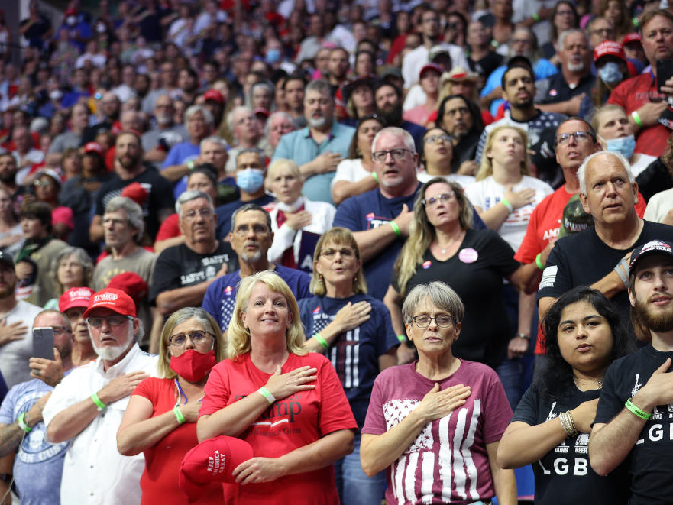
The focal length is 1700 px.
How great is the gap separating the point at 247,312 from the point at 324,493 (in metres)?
0.99

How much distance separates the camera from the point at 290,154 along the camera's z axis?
15526mm

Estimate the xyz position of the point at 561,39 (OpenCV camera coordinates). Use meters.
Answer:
(2.13, -2.01, 16.03)

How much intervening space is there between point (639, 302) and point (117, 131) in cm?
1671

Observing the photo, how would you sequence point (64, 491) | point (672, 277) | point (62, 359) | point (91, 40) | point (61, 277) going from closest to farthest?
1. point (672, 277)
2. point (64, 491)
3. point (62, 359)
4. point (61, 277)
5. point (91, 40)

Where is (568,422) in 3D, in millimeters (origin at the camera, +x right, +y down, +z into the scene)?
(887, 651, 6483)

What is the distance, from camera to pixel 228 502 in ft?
25.1

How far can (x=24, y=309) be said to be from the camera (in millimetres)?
13179

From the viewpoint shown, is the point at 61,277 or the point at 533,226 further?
the point at 61,277

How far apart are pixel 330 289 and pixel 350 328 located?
1.67 feet

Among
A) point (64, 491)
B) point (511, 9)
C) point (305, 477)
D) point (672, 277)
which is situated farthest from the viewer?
point (511, 9)

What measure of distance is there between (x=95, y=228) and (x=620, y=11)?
19.3 ft

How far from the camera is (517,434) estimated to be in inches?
262

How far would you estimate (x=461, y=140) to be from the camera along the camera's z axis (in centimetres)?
1400

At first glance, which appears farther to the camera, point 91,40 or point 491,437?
point 91,40

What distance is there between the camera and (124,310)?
963 centimetres

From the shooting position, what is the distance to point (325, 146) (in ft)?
50.1

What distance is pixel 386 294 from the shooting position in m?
10.3

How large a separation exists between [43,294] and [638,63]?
5656 mm

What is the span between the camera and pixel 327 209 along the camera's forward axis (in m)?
12.6

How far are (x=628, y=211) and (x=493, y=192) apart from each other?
4.06 m

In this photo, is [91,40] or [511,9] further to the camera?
[91,40]

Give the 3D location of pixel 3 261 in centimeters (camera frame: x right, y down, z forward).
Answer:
(-259, 7, 1323)
